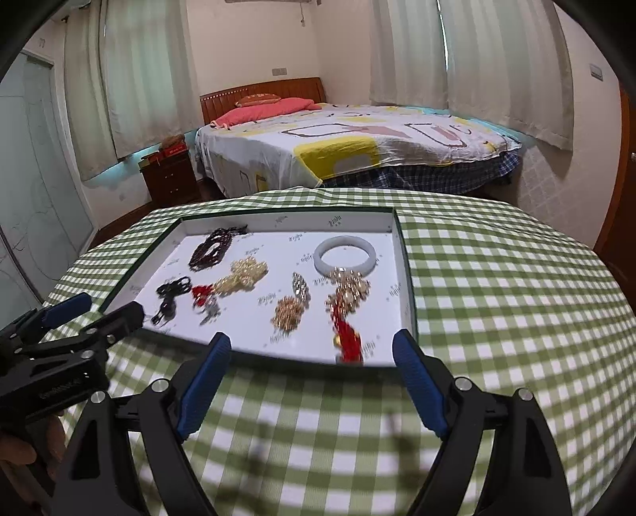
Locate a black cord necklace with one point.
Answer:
[171, 296]

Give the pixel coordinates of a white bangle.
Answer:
(346, 254)

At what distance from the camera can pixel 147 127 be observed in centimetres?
155.9

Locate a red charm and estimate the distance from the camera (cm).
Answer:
(201, 294), 24.6 cm

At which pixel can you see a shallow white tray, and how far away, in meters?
(159,274), 0.296 meters

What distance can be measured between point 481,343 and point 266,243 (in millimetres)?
273

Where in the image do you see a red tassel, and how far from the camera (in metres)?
(348, 337), 0.179 metres

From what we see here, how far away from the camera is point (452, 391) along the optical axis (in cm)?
7.0

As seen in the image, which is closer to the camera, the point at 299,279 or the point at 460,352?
the point at 460,352

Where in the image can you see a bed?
(358, 143)

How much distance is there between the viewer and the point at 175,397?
6.9 cm

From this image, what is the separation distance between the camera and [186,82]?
4.882 feet

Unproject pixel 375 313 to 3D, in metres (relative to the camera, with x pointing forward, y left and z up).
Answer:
(0.209, -0.058, -0.037)

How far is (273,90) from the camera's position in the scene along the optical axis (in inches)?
79.27

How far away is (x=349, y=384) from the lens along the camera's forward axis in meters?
0.16

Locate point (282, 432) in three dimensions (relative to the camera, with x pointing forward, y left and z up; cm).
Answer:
(14.0, 1.9, -11.0)

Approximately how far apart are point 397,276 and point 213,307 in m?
0.19

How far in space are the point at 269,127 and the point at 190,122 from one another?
1.48 m

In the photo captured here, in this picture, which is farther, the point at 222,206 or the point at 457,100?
the point at 457,100

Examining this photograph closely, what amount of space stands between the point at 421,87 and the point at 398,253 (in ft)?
5.80

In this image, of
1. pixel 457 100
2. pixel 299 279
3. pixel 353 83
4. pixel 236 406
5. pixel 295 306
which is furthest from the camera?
pixel 353 83

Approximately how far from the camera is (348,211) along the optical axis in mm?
298

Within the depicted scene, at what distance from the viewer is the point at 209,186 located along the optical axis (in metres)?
2.09
